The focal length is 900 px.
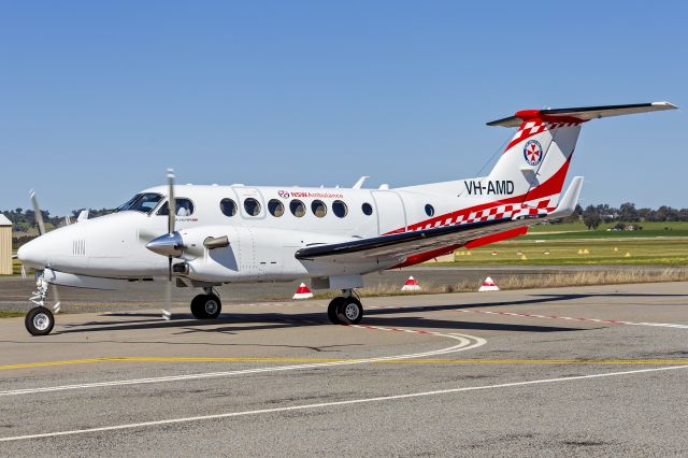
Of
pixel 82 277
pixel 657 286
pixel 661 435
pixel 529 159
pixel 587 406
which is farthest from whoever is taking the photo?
pixel 657 286

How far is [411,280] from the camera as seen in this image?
113ft

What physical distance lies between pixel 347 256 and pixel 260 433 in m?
12.2

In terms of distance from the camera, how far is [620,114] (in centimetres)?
2430

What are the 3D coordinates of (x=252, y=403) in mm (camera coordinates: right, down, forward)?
(-1034, 1965, 10086)

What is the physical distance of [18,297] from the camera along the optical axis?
32.4 meters

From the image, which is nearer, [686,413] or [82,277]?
[686,413]

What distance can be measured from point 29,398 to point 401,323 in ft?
38.0

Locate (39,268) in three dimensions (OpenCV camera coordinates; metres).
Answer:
(-6.42, 0.83, 18.89)

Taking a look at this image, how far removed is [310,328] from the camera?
2000cm

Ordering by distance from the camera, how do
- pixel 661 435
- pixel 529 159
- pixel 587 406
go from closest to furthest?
pixel 661 435
pixel 587 406
pixel 529 159

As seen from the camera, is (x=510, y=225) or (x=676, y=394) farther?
(x=510, y=225)

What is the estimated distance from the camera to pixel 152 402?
1021cm

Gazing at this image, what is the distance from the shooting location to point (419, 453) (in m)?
7.58

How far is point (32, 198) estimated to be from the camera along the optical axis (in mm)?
20688

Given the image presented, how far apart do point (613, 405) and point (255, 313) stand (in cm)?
1590

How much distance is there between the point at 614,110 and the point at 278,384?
52.1 feet

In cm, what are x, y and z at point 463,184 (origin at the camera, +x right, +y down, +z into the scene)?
(331, -123, 2478)

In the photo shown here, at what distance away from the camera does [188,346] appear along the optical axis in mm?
16344

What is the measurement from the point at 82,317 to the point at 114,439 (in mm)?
16417

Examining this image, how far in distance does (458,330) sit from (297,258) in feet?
13.4

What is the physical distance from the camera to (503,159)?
25344mm

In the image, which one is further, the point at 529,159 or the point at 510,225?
the point at 529,159
